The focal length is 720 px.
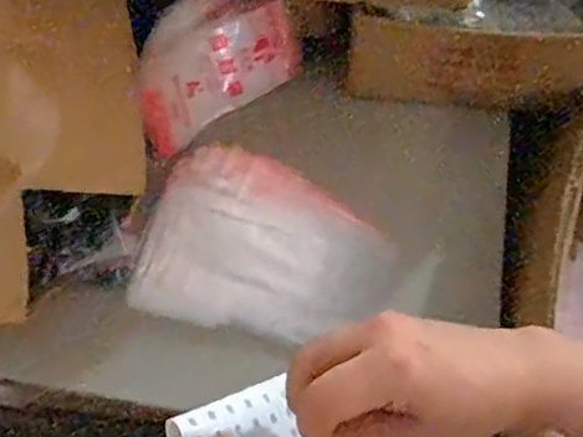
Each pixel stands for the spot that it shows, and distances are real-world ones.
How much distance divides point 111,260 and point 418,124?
0.29 metres

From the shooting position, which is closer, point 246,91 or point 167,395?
point 167,395

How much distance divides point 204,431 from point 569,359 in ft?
0.65

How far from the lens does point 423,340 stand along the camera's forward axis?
350 mm

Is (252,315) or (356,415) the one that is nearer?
(356,415)

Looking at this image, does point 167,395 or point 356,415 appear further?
point 167,395

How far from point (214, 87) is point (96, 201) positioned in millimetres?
170

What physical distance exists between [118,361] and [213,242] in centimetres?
12.5

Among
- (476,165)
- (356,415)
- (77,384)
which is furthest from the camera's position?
(476,165)

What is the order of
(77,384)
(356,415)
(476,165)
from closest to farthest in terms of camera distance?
(356,415)
(77,384)
(476,165)

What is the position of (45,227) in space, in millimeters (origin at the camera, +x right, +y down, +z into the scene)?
(-186, 7, 537)

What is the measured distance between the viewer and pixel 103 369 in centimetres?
58.4

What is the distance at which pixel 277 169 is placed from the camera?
632mm

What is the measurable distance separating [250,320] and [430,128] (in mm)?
237

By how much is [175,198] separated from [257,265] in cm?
9.3

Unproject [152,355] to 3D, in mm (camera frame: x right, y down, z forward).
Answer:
(-115, 114, 590)

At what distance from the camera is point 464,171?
0.65 m

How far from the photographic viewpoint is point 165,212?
24.04 inches

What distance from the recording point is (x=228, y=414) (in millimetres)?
405

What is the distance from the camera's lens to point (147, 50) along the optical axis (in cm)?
62.3

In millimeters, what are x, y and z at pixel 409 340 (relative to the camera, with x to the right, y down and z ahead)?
(57, 59, 346)

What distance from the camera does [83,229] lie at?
0.56 m

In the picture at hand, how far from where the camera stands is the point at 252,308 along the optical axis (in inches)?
23.13
